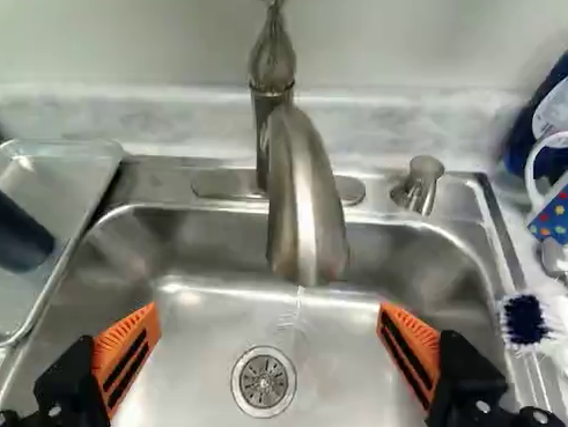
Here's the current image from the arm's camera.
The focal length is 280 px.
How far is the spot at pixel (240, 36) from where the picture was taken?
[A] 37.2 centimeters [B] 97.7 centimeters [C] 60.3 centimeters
A
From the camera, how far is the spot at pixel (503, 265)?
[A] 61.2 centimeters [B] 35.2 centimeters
B
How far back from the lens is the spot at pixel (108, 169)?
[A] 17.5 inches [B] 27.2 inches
A
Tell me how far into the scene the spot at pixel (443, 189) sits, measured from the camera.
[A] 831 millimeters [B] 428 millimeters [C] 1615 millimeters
B
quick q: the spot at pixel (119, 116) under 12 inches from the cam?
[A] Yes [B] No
B
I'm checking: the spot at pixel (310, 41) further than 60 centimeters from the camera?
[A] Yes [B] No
B
